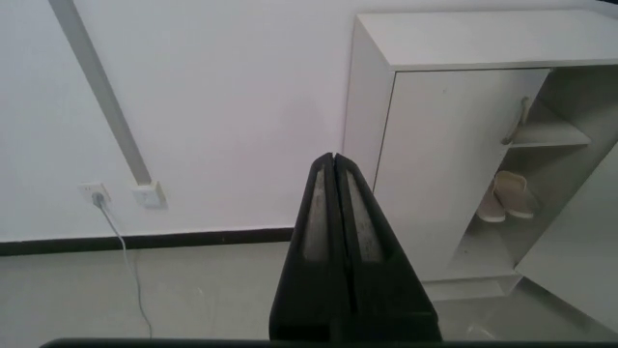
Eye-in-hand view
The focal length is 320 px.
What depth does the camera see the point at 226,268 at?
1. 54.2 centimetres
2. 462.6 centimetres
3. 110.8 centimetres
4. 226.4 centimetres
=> 3
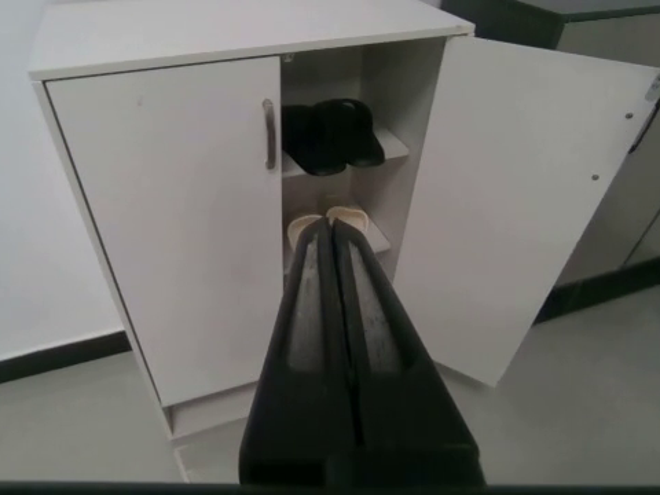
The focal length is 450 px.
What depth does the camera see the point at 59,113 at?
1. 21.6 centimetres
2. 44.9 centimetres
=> 2
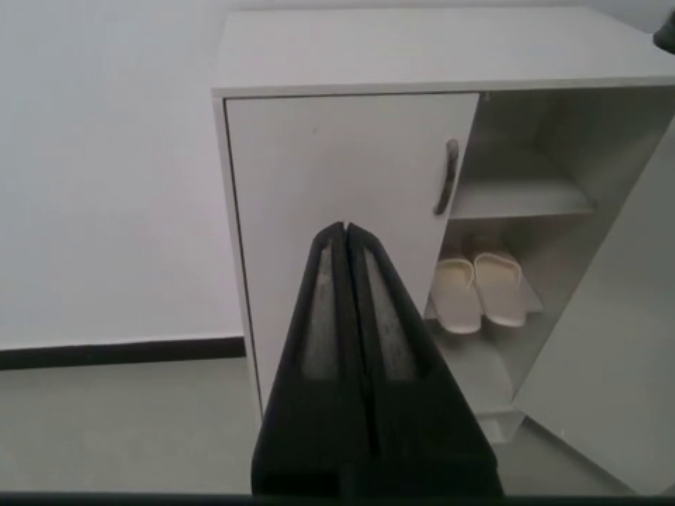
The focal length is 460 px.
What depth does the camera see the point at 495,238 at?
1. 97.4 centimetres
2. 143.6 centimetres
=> 1
